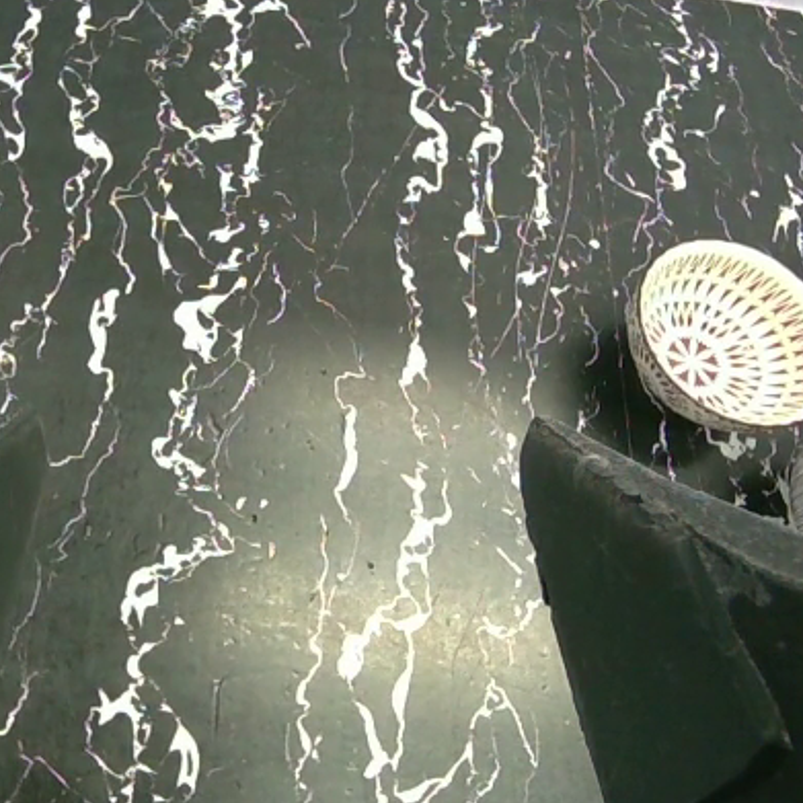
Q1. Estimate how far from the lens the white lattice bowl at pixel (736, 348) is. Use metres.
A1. 0.467 meters

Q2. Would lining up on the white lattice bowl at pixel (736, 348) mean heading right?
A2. yes

